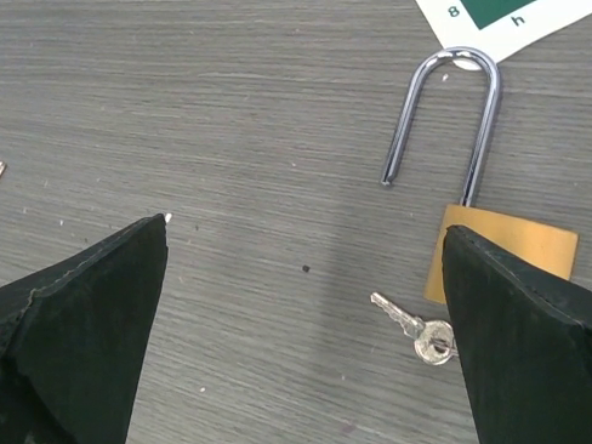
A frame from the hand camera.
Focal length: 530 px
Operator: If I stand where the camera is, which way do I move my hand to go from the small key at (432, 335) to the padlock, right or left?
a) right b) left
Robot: a)
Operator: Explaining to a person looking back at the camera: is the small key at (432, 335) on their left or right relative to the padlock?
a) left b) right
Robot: b)
